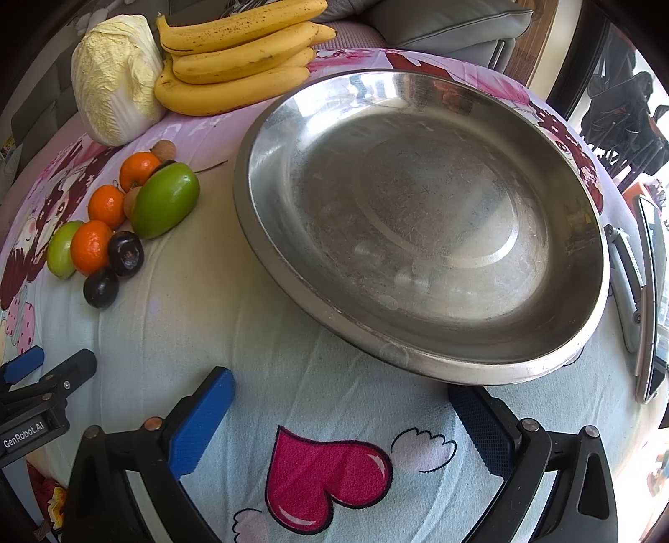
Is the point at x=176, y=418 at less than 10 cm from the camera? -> Yes
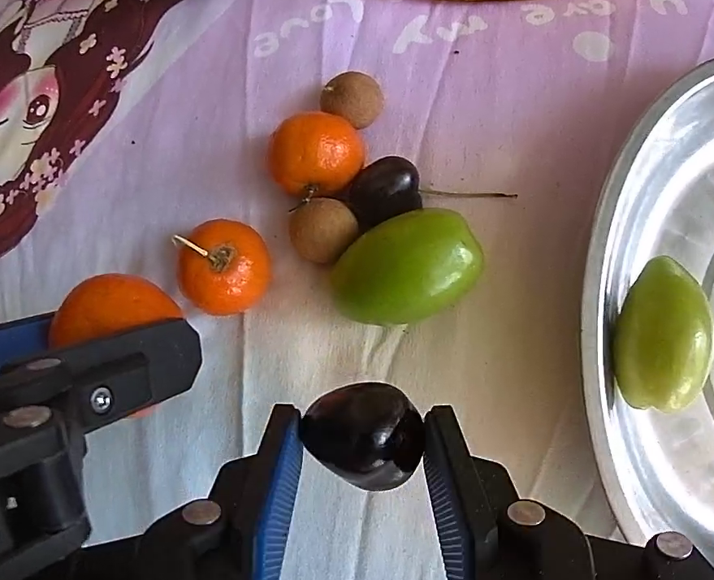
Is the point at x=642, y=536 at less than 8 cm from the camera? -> No
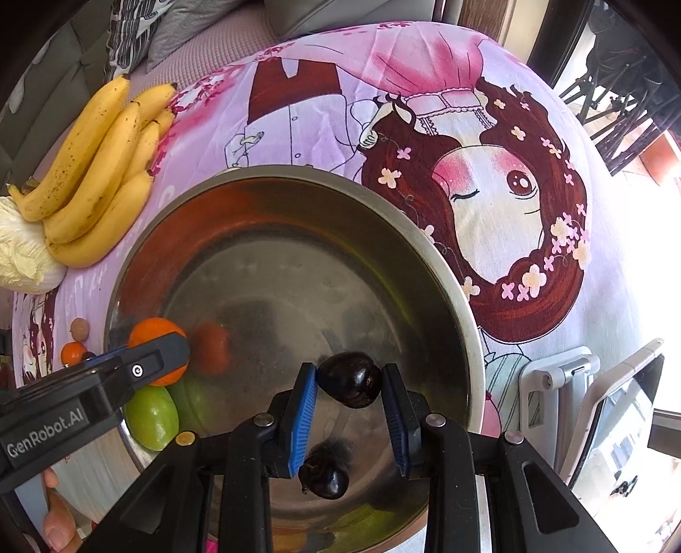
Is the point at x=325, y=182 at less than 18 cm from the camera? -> Yes
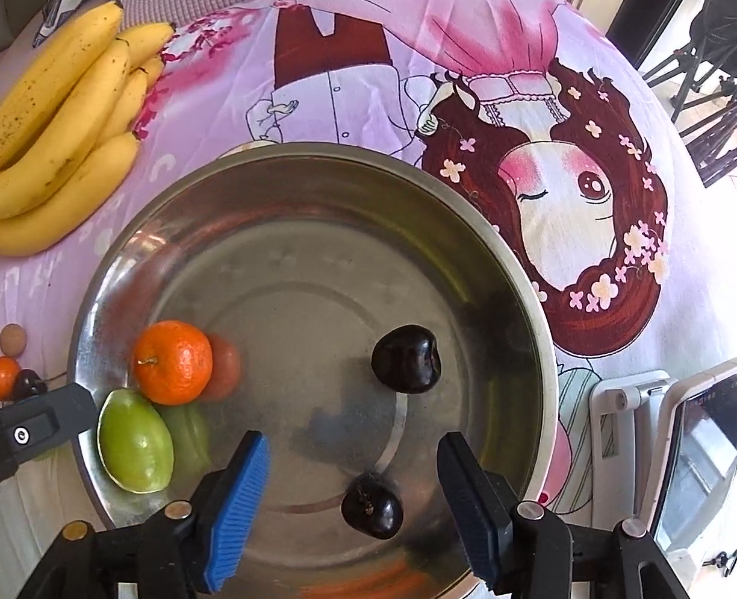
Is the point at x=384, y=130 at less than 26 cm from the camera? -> Yes
